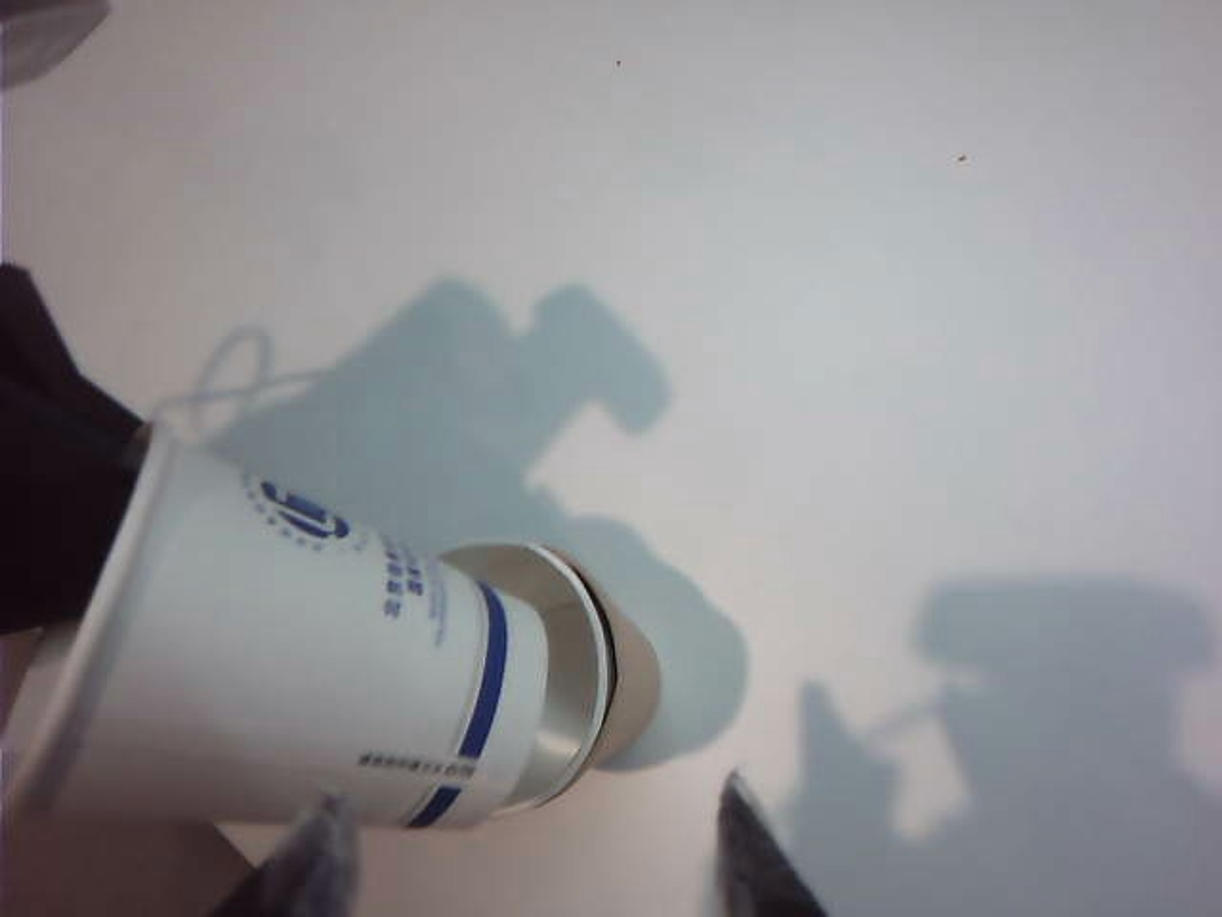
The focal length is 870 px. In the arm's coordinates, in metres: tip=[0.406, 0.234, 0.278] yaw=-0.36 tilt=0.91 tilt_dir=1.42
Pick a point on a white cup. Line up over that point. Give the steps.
White cup: at (264, 654)
Where the gripper would land: (771, 774)
Offset right in the picture ≈ -0.067 m
Offset up in the picture ≈ 0.020 m
Picture right, in the arm's axes = (cos(yaw), sin(yaw)) = (cos(-0.36), sin(-0.36)) = (0.936, -0.352)
Picture up, in the arm's axes = (-sin(yaw), cos(yaw)) = (0.352, 0.936)
Move = offset right * picture right + offset up * picture up = -0.067 * (0.936, -0.352) + 0.020 * (0.352, 0.936) = (-0.056, 0.042) m
Goal = tip + move = (0.406, 0.234) + (-0.056, 0.042) = (0.350, 0.276) m
Length of the move = sqrt((-0.056)^2 + 0.042^2) = 0.070 m
Lined up already (within 0.02 m)? 0.070 >= 0.02, so no
